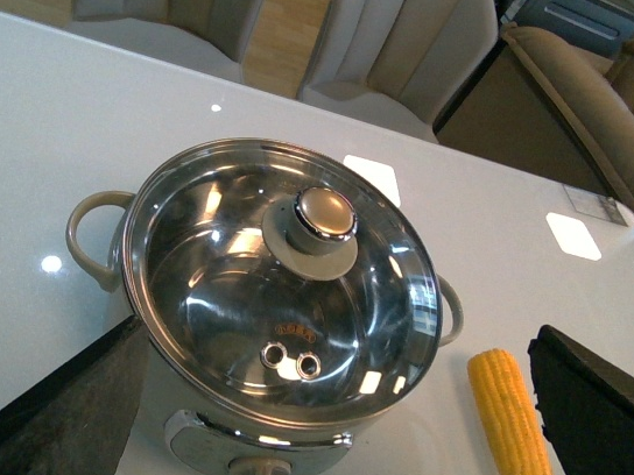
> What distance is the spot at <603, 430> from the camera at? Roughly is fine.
About 0.08 m.
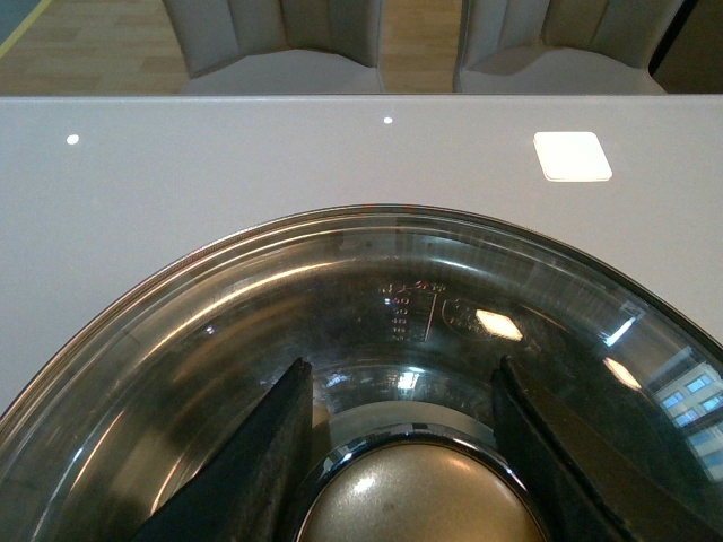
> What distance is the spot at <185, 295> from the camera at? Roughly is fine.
About 0.17 m.
